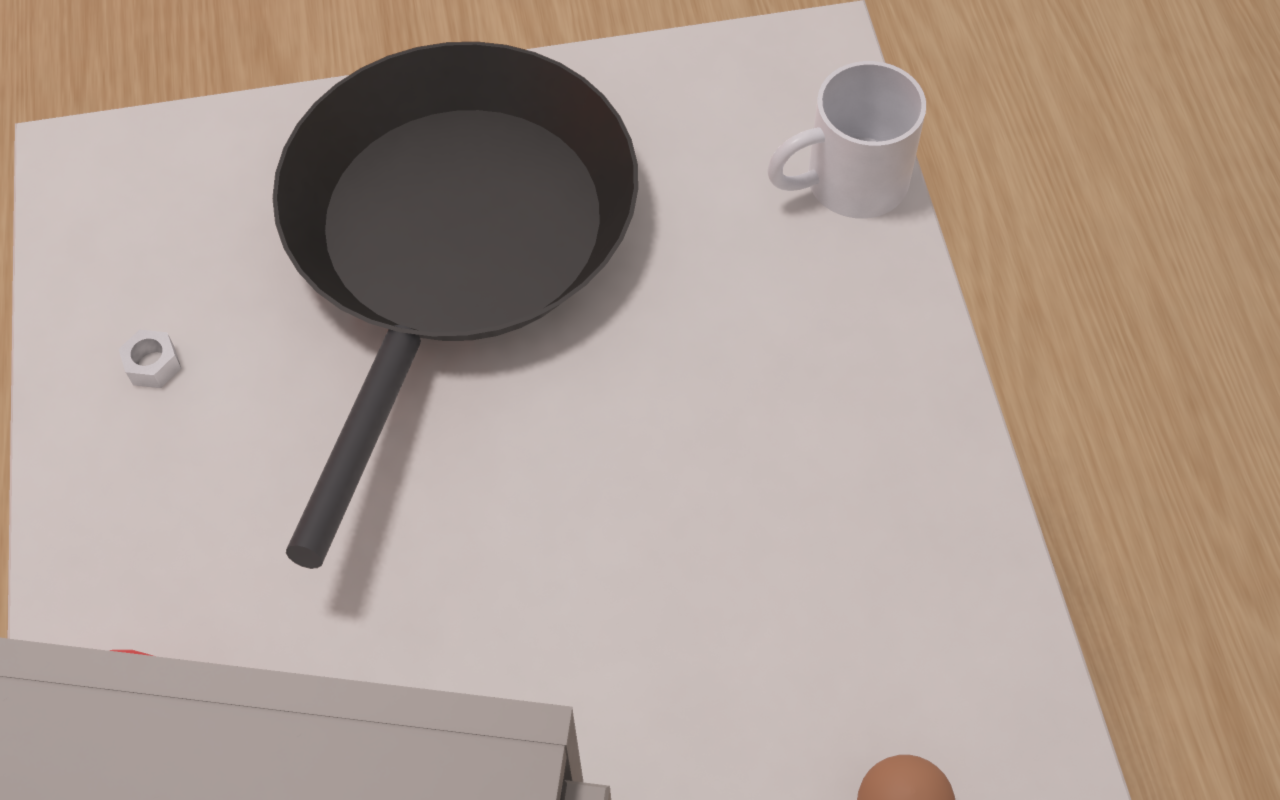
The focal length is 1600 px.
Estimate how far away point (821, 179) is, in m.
1.072
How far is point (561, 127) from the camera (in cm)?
111.3
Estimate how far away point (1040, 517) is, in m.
1.978
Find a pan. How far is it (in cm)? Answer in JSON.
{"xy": [445, 216], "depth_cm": 108.6}
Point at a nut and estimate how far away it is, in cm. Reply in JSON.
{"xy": [144, 347], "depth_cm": 103.2}
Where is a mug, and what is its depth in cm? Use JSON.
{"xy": [848, 161], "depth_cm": 103.6}
